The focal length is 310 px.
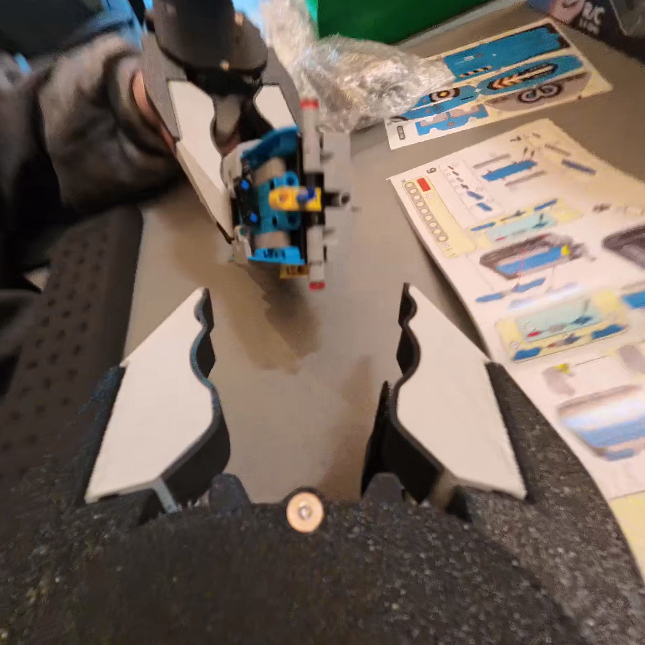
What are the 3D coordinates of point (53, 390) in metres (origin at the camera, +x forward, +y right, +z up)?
(0.228, -0.208, -0.052)

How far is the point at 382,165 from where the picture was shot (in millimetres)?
274

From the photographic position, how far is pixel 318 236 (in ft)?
0.45

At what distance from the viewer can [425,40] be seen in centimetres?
34.4

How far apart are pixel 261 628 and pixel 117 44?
1.337ft

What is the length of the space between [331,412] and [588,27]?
15.67 inches

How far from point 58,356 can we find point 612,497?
1.171 feet

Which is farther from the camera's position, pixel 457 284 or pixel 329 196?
pixel 457 284

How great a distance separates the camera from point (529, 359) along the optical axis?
0.17 metres

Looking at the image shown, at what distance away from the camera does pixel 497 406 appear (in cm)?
7.7

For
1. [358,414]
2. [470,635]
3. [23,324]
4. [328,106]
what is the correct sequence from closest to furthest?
[470,635]
[358,414]
[328,106]
[23,324]

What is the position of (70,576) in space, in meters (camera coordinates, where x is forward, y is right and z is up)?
(0.046, -0.039, -0.039)

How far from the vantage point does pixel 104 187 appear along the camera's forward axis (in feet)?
1.04

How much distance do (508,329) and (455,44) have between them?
33.7cm

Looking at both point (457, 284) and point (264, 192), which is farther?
point (457, 284)

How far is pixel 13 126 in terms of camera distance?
288mm

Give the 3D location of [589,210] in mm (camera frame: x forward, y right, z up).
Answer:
(193, 162, 69)

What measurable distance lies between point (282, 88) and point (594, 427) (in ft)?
0.89

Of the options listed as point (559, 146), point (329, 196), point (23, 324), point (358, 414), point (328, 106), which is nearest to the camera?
point (329, 196)

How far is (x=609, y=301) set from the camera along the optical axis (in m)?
0.16

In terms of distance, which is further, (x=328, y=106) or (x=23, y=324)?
(x=23, y=324)

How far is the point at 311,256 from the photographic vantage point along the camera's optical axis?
13.9 cm

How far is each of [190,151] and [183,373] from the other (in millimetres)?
155
